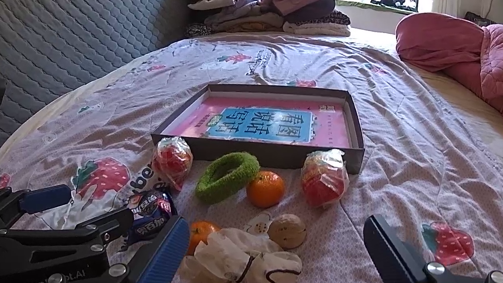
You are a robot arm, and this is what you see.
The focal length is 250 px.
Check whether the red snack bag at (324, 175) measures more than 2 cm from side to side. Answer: yes
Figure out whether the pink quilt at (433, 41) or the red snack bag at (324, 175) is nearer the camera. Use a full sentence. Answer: Comparing the red snack bag at (324, 175) with the pink quilt at (433, 41), the nearer to the camera is the red snack bag.
